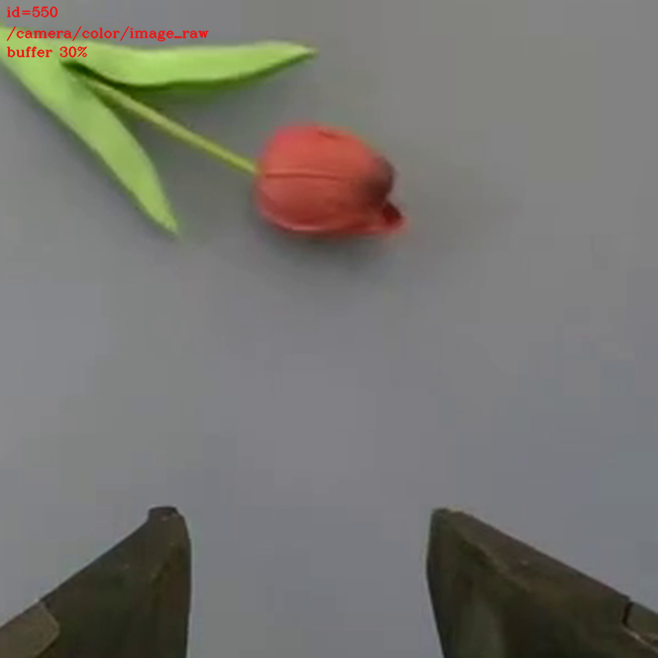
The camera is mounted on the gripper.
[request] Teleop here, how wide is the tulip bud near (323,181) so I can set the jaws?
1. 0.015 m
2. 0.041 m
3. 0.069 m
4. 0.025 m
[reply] 2
